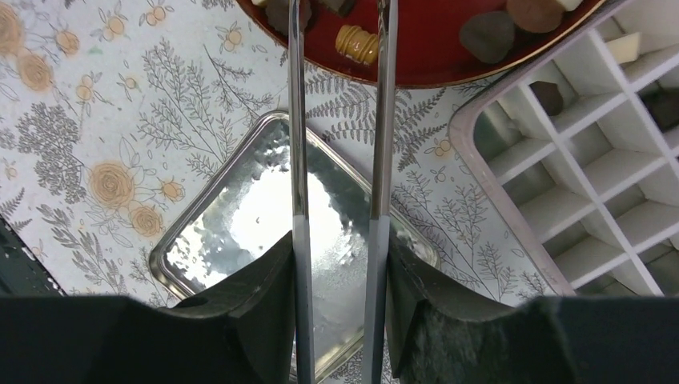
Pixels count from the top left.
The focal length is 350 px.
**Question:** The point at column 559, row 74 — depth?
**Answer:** approx. 23.8 cm

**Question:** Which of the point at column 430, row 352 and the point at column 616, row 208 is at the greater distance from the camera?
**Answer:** the point at column 616, row 208

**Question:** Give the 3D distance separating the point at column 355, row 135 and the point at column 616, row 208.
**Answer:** approx. 20.3 cm

